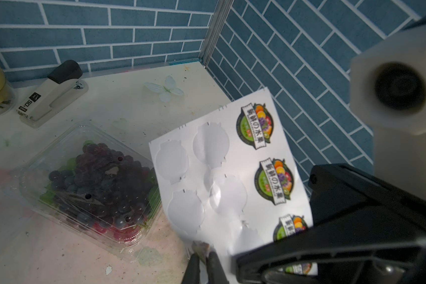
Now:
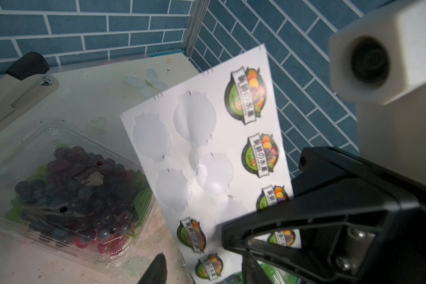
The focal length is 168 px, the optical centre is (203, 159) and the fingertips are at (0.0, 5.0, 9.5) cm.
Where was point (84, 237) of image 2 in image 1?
[104, 222]
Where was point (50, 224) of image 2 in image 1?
[77, 208]
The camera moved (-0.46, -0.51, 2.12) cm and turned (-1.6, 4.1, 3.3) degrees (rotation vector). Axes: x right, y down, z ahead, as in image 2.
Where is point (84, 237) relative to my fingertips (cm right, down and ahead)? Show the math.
Match in image 1: (104, 222)
Lens distortion: small
Without the rotation = (104, 222) rotated by (1.6, -4.1, -3.3) degrees = (92, 226)
Parallax in y = 226 - 237 = -11 px
Pixels from centre = 226 - 159 = 67 px
Depth = (focal length * move down - pixels from centre * move ahead) / parallax = (168 * (-0.51) - 67 * 2.12) / (-11) = (-85.68 - 142.04) / (-11) = -227.72 / (-11) = 20.7 cm
Right of the camera: about -14.7 cm
Down from the camera: about 8.9 cm
From the fingertips = (right, down, depth) - fingertips = (-14.7, 8.9, 20.7) - (0.0, 5.0, 9.5) = (-14.7, 3.9, 11.2) cm
Between the fingers? no
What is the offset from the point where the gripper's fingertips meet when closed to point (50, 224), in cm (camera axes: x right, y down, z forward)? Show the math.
Match in image 1: (77, 208)
Lens distortion: small
Without the rotation = (77, 208) rotated by (1.6, -4.1, -3.3) degrees = (61, 214)
Parallax in x = 61 - 50 = 11 px
Pixels from centre = 61 - 203 = -142 px
Depth = (focal length * move right - pixels from centre * move ahead) / parallax = (168 * (-0.46) - (-142) * 2.12) / 11 = (-77.28 - (-301.04)) / 11 = 223.76 / 11 = 20.3 cm
Right of the camera: about -18.5 cm
Down from the camera: about 7.4 cm
From the fingertips = (right, down, depth) - fingertips = (-18.5, 7.4, 20.3) - (0.0, 5.0, 9.5) = (-18.5, 2.4, 10.8) cm
Between the fingers? no
